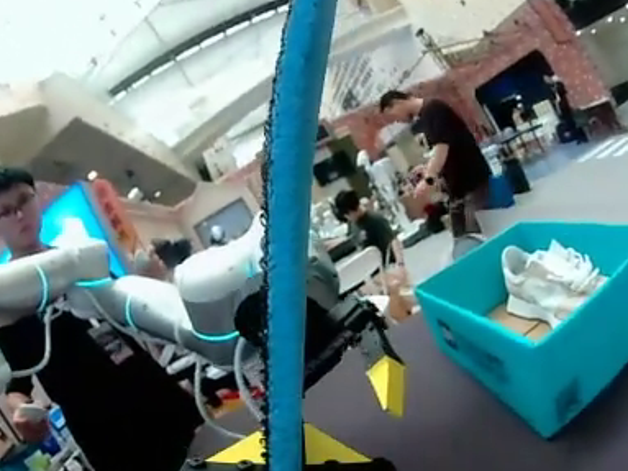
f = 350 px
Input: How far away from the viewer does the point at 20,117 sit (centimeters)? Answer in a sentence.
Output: From the lens, the point at 20,117 is about 365.4 cm away.
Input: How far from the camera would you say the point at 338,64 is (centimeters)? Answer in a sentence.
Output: The point at 338,64 sits 693.2 cm from the camera.
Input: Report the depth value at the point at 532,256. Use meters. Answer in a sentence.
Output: The point at 532,256 sits 0.510 m from the camera.
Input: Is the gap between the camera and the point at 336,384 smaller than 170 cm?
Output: yes
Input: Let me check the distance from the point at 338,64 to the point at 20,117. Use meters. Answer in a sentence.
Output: distance from the point at 338,64 to the point at 20,117 is roughly 6.152 m
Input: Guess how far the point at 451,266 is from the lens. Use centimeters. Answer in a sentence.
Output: In camera coordinates, the point at 451,266 has a depth of 64.2 cm.
